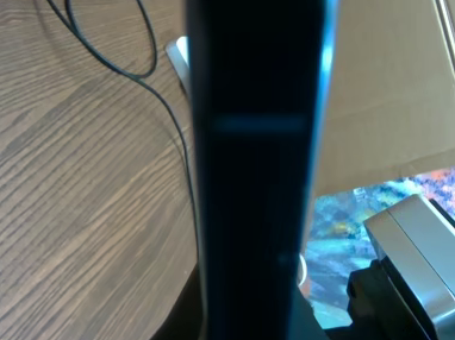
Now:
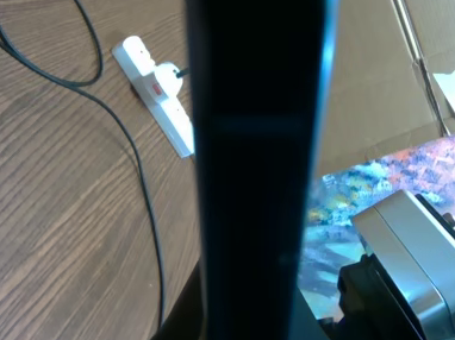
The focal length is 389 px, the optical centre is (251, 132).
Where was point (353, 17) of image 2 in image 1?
[397, 32]
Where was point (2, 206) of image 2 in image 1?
[65, 179]
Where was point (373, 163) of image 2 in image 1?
[406, 180]
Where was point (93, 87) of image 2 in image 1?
[147, 80]
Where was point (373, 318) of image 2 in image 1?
moved
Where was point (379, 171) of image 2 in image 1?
[412, 189]
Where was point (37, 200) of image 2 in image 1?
[93, 178]
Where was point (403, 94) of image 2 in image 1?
[443, 113]
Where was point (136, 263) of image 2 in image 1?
[174, 249]
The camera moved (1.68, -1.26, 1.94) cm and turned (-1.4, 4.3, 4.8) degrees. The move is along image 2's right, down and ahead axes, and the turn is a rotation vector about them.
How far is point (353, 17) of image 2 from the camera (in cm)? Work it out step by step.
Match in image 1: (397, 32)
Lens distortion: small
Corrected for the turn = (397, 32) rotated by (1.4, -4.3, -4.8) degrees = (356, 14)
Shift in x = 356 - 353 = 3 px, too small to triangulate
Depth by eye ≈ 90.6 cm
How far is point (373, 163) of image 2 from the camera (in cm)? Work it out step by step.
Match in image 1: (406, 180)
Lens distortion: small
Corrected for the turn = (406, 180) rotated by (1.4, -4.3, -4.8) degrees = (376, 158)
Shift in y = 158 - 163 = -5 px, too small to triangulate
Depth by eye ≈ 105.7 cm
